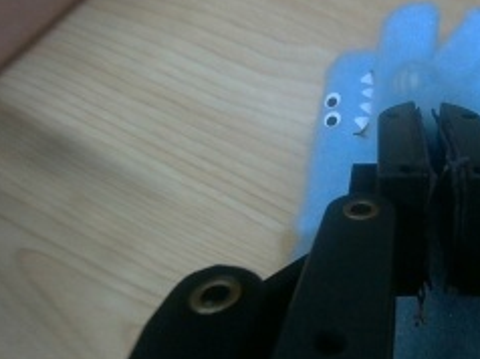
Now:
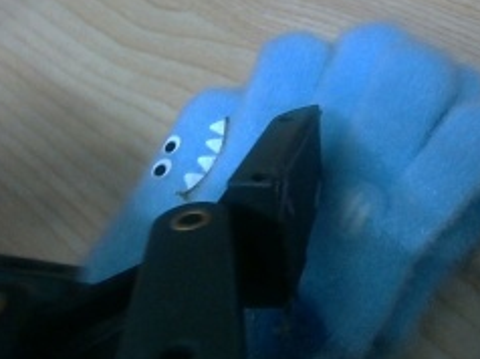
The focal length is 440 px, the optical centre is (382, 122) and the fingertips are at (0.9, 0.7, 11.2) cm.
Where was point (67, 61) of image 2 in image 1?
[216, 89]
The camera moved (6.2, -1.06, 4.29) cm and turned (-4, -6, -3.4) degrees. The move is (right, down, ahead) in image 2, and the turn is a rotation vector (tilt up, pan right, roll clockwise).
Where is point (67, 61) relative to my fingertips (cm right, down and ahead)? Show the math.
Same point in image 1: (216, 89)
Lens distortion: small
Corrected for the turn = (216, 89) rotated by (4, 6, 3.4) degrees = (269, 51)
Parallax in x = 269 - 67 = 202 px
Pixels from centre = 269 - 382 = -113 px
Depth = (focal length * move right - pixels from centre * move ahead) / parallax = (440 * 6.2 - (-113) * 4.29) / 202 = (2728 - (-484.77)) / 202 = 3212.77 / 202 = 15.9 cm
Right of the camera = (x - centre x) * depth / focal length = (67 - 382) * 15.9 / 440 = -11.4 cm
Down from the camera = (y - centre y) * depth / focal length = (61 - 122) * 15.9 / 440 = -2.2 cm
From the fingertips = (right, down, depth) - fingertips = (-11.4, -2.2, 15.9) - (0.9, 0.7, 11.2) = (-12.3, -2.9, 4.7) cm
Between the fingers? no
